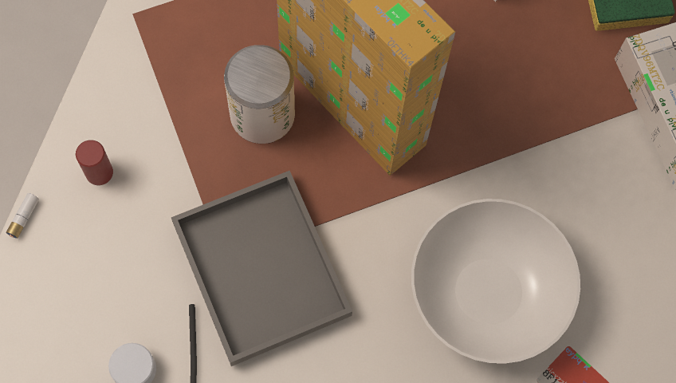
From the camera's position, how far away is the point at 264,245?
130.0 cm

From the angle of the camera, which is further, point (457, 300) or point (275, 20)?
point (275, 20)

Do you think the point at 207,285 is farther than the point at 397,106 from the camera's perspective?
Yes

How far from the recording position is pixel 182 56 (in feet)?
4.51

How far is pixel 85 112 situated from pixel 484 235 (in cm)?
47.4

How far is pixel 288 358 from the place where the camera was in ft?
4.15

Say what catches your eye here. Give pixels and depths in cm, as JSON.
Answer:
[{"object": "can", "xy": [260, 93], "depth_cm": 124.3}, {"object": "battery", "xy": [22, 215], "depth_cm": 129.6}]

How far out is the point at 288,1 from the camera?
1.21m

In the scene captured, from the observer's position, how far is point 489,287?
1.29 m

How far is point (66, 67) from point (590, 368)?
4.014 ft

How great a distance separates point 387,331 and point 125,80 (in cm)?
41.9

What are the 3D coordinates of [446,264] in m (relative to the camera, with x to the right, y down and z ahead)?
(0.118, 0.080, 1.294)

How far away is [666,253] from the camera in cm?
131.5

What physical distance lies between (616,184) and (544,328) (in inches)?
7.84

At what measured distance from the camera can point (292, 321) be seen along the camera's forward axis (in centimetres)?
127.3

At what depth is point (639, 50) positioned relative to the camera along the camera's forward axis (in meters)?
1.33

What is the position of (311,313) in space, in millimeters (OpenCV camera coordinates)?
(-29, 132, 1276)

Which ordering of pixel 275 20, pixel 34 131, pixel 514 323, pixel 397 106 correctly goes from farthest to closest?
pixel 34 131
pixel 275 20
pixel 514 323
pixel 397 106
